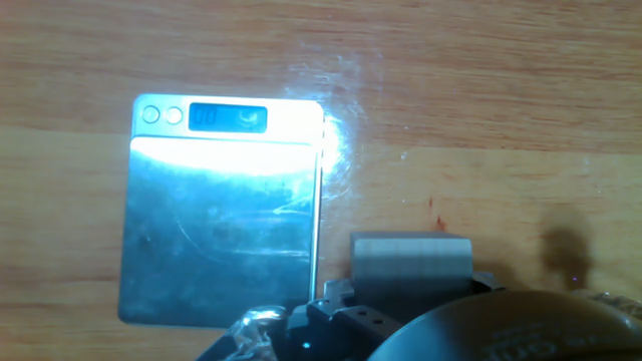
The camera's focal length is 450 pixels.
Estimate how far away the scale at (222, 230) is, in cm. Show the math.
Physical span ~ 12.6 cm
Opposite edges: (215, 327), (226, 97)
Span in pixels = sqrt((226 - 215)**2 + (327 - 97)**2) = 230 px
Distance = focal length * physical span / span in pixels = 450 * 12.6 / 230 = 24.7 cm
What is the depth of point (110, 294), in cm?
25.8
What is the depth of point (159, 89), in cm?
26.5
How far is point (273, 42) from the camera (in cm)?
26.5
